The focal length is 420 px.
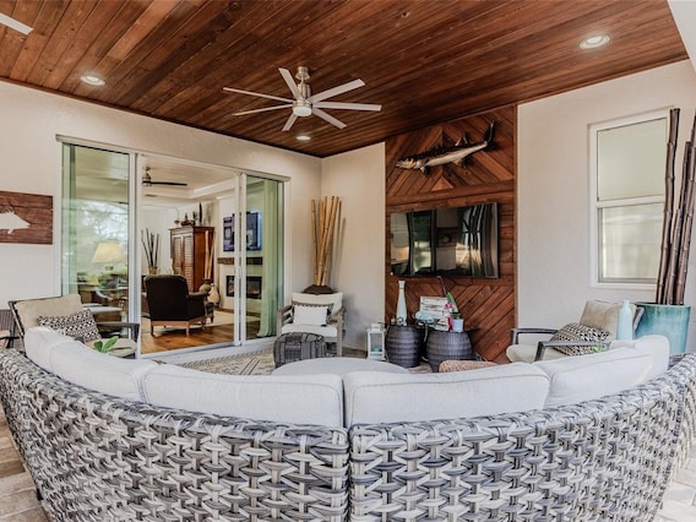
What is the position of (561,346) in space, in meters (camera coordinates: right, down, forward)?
(1.55, 0.62, 3.13)

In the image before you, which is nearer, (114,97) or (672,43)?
(672,43)

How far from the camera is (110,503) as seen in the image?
125 centimetres

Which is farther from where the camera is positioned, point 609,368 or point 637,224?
point 637,224

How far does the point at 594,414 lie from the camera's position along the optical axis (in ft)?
4.09

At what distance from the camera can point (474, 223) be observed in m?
4.74

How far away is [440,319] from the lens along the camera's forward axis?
481 centimetres

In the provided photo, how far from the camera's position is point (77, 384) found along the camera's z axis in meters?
1.42

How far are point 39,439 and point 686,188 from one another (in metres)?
4.28

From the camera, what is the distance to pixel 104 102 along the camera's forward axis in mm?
4270

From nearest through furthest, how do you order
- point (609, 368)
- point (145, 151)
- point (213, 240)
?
point (609, 368)
point (145, 151)
point (213, 240)

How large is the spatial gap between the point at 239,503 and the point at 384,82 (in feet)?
12.0

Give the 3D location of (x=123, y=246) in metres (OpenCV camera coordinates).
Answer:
(-2.47, -0.15, 4.53)

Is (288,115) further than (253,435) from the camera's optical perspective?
Yes

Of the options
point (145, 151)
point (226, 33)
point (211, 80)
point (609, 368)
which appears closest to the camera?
point (609, 368)

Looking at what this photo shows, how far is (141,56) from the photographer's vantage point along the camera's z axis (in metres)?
3.31

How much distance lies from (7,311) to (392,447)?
13.1 ft

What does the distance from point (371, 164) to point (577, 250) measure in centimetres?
285

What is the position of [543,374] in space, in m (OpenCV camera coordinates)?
(0.58, 0.34, 1.27)

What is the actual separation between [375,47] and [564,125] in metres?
2.17

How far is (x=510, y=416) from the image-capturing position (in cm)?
116

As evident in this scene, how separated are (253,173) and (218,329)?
10.0 ft

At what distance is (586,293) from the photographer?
406 centimetres
